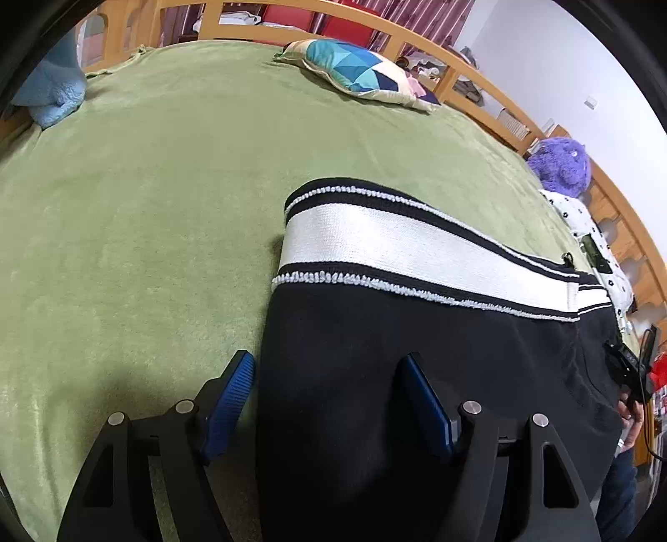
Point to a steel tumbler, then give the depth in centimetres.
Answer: This photo doesn't show any steel tumbler.
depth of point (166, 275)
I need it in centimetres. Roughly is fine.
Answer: 11 cm
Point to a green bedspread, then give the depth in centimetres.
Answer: (157, 199), 13 cm
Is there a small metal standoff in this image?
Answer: nope
